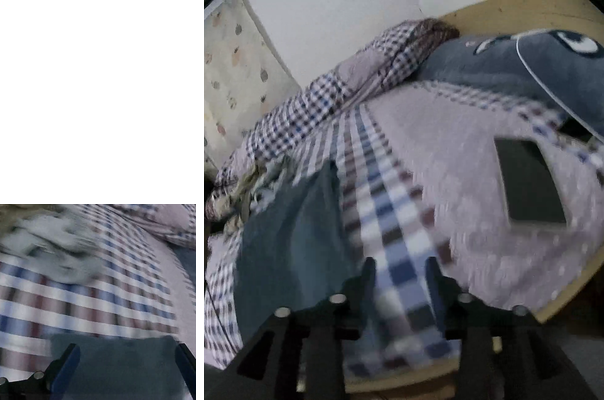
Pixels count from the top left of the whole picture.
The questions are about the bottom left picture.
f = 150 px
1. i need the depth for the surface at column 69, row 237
Maybe 242 mm.
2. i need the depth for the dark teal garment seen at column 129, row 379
Maybe 213 mm.
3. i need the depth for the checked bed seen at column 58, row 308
Maybe 238 mm.
